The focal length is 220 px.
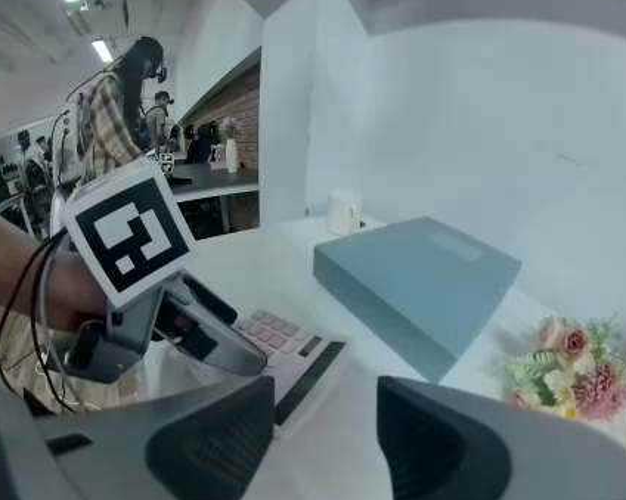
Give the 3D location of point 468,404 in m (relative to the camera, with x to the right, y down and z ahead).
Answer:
(0.057, 0.057, 0.059)

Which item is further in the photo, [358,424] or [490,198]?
[490,198]

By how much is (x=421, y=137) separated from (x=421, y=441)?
646mm

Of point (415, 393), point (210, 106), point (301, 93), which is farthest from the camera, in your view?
point (210, 106)

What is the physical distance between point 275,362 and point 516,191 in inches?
21.84

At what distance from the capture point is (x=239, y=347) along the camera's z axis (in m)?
0.170

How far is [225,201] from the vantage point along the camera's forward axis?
2251 mm

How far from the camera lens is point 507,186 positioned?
1.242 feet

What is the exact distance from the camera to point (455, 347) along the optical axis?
17.6 cm

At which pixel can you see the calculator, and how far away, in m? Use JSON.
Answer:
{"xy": [287, 342], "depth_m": 0.220}

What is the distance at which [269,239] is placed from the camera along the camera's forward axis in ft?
1.650

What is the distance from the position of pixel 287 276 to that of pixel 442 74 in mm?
609

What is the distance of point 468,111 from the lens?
1.324ft

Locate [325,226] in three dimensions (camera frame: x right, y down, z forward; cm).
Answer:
(3.2, -6.1, 56.6)

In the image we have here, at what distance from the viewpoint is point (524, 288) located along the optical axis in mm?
377

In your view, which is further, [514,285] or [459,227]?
[459,227]

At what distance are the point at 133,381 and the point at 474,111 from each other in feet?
2.480

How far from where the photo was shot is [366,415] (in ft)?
0.570
